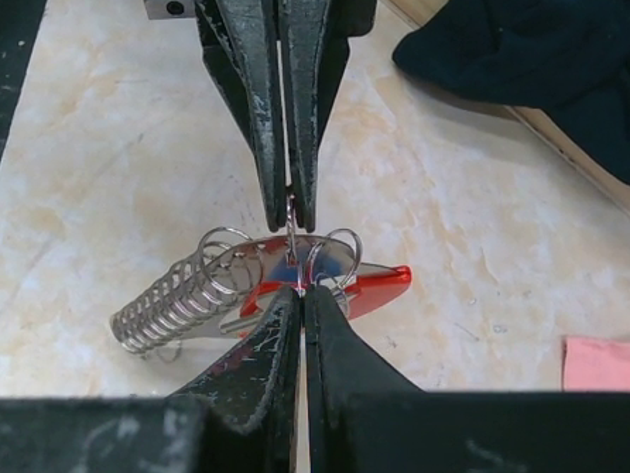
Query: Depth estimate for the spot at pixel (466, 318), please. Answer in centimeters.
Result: 35.8 cm
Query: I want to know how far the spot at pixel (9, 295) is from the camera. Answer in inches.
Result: 10.9 in
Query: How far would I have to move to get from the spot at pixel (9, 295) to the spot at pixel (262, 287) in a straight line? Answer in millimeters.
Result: 172 mm
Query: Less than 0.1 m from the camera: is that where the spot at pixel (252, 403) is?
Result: yes
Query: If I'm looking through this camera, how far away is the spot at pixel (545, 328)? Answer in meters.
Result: 0.375 m
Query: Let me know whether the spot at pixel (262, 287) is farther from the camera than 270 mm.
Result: no
